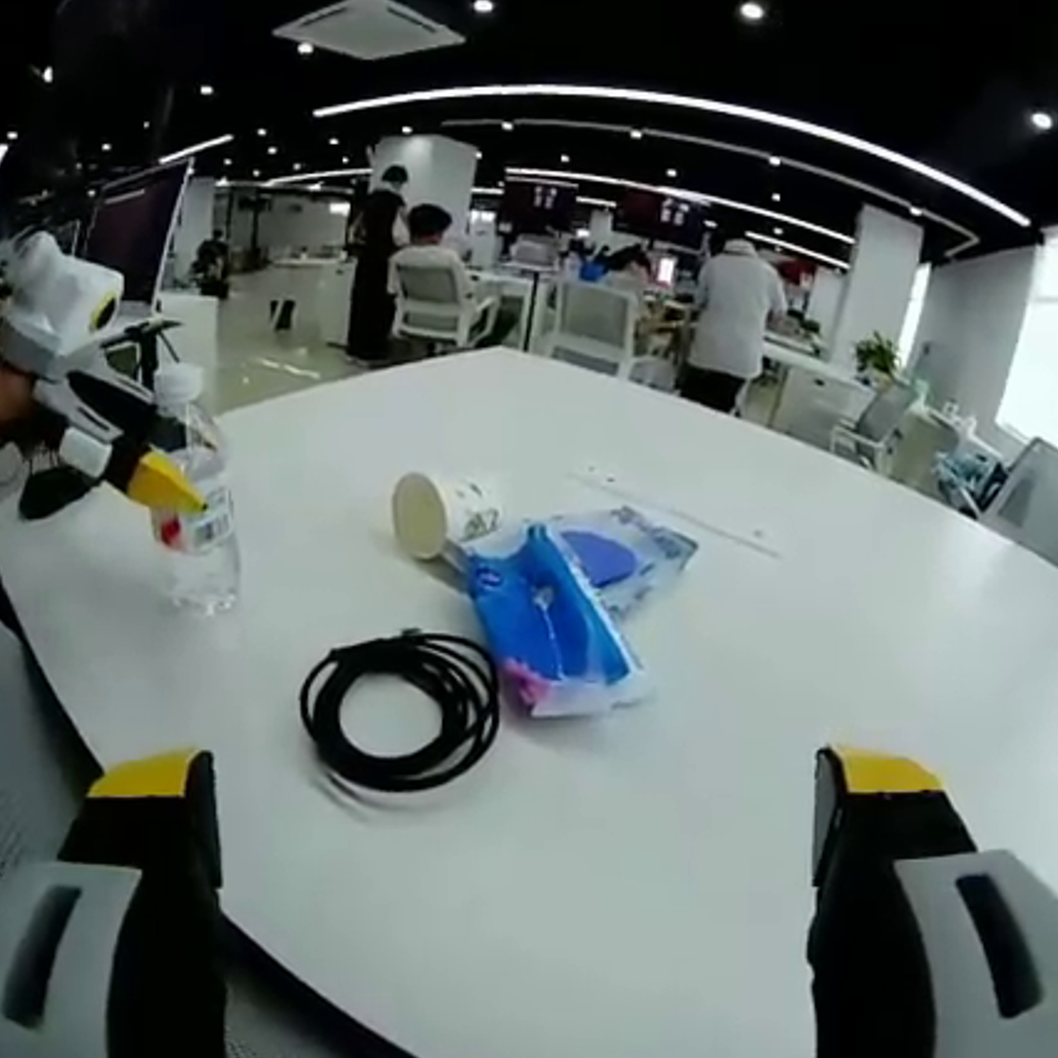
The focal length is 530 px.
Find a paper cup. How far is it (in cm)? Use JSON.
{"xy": [438, 510], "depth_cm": 41.2}
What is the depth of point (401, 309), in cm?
293.9
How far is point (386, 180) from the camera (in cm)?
327.2
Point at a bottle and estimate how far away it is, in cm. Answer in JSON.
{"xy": [199, 540], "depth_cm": 29.8}
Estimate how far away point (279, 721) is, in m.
0.272
